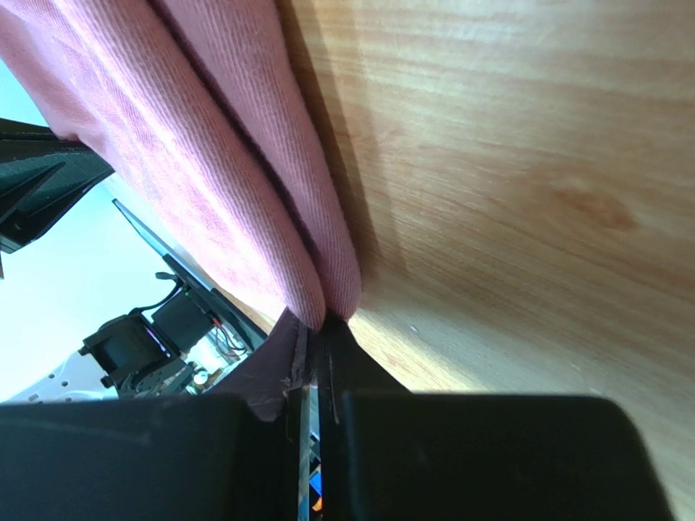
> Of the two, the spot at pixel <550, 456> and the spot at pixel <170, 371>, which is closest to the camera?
The spot at pixel <550, 456>
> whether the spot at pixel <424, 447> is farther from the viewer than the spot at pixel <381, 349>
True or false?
False
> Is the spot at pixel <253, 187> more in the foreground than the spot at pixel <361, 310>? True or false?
True
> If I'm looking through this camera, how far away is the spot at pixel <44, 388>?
45.6 centimetres
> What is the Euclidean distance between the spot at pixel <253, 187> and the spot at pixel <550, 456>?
8.1 centimetres
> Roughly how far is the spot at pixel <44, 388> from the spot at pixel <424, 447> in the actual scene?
54.1 centimetres
